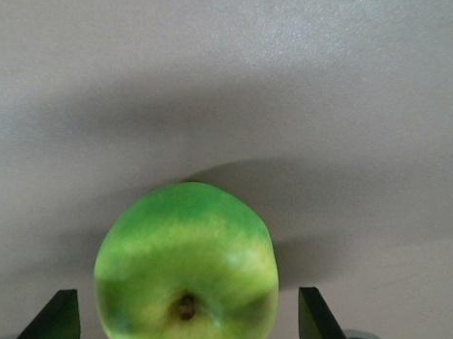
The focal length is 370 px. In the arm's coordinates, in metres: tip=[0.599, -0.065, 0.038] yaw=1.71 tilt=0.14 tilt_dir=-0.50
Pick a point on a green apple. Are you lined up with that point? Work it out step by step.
Green apple: at (186, 269)
Where the gripper would land: (188, 295)
Offset right in the picture ~ 0.002 m
Offset up in the picture ~ 0.024 m
Picture right, in the arm's axes = (cos(yaw), sin(yaw)) = (cos(1.71), sin(1.71)) = (-0.139, 0.990)
Picture up, in the arm's axes = (-sin(yaw), cos(yaw)) = (-0.990, -0.139)
Move = offset right * picture right + offset up * picture up = 0.002 * (-0.139, 0.990) + 0.024 * (-0.990, -0.139) = (-0.024, -0.001) m
Goal = tip + move = (0.599, -0.065) + (-0.024, -0.001) = (0.575, -0.066) m
Length of the move = sqrt((-0.024)**2 + (-0.001)**2) = 0.024 m
Lined up (within 0.02 m)? 0.024 >= 0.02, so no
